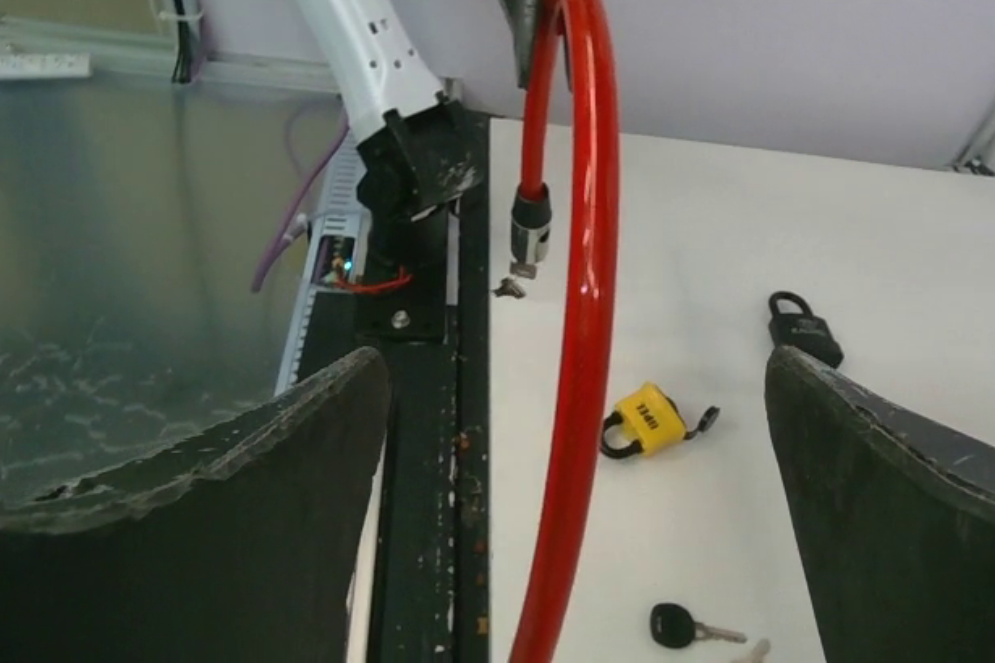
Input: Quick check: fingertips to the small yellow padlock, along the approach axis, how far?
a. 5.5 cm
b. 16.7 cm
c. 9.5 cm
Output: b. 16.7 cm
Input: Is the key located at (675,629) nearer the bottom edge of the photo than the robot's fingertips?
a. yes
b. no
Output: a. yes
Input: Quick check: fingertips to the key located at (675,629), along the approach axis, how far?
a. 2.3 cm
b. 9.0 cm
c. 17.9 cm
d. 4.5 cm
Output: a. 2.3 cm
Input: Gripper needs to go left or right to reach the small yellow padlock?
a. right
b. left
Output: a. right
